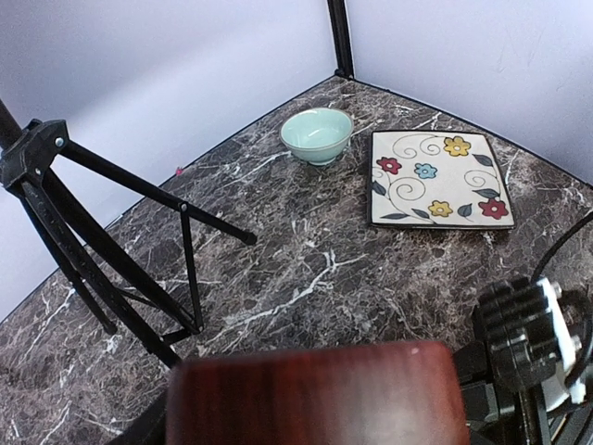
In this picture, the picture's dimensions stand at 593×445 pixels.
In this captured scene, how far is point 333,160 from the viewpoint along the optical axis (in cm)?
52.5

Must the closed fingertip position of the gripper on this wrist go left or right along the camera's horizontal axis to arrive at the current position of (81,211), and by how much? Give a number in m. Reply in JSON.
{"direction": "left", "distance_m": 0.160}

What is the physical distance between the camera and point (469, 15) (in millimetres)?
432

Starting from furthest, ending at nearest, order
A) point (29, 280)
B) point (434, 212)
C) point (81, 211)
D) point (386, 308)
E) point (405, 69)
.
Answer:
point (405, 69)
point (29, 280)
point (434, 212)
point (386, 308)
point (81, 211)

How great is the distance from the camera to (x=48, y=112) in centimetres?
40.0

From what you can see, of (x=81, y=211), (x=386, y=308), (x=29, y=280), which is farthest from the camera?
(x=29, y=280)

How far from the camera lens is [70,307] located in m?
0.45

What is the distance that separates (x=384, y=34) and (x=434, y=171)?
15.56 inches

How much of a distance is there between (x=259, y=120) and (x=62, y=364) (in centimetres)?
59.9

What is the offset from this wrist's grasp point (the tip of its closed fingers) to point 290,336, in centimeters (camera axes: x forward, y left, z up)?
(25.9, 0.1, -7.5)

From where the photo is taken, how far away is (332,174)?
50.5 cm

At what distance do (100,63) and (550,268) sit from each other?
2.431ft

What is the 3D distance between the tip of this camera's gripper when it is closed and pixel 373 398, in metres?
0.05

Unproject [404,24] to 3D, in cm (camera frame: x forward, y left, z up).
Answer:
(56.0, -24.8, 42.7)

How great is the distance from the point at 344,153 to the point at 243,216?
204 millimetres

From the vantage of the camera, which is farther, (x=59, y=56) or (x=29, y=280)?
(x=29, y=280)

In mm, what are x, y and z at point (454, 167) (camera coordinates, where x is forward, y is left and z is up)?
(447, -259, 88)

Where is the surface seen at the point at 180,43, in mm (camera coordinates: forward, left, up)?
(492, 198, 328)

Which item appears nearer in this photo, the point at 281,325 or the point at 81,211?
the point at 81,211

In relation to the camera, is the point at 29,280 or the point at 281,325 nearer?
the point at 281,325

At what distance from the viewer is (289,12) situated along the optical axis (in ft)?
1.95

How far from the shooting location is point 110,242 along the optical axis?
0.24 m

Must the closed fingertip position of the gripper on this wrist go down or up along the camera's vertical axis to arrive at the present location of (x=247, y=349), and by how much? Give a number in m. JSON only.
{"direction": "down", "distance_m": 0.094}

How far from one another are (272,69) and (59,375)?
2.361ft

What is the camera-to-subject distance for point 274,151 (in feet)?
1.90

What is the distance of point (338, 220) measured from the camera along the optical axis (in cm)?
44.4

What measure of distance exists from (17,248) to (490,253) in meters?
0.79
